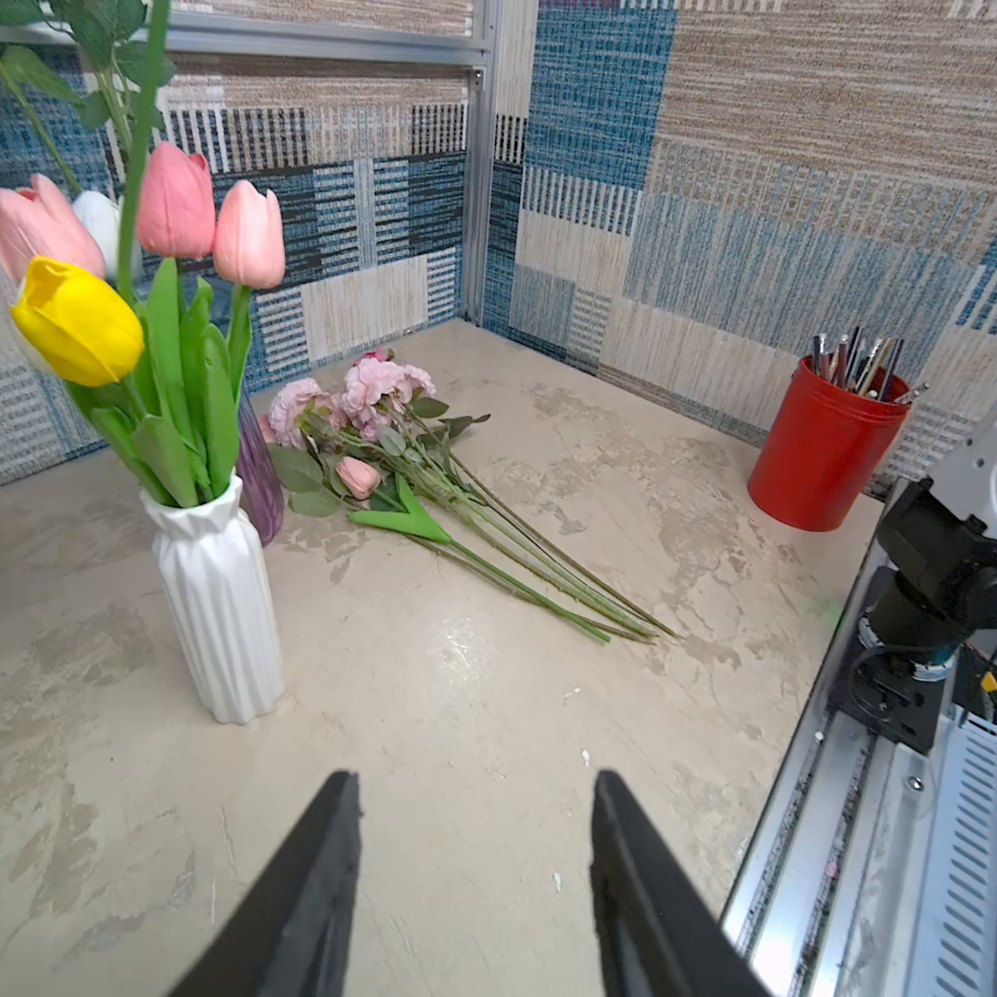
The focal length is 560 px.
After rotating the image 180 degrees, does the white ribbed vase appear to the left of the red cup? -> no
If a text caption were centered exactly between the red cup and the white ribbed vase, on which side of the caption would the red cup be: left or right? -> right
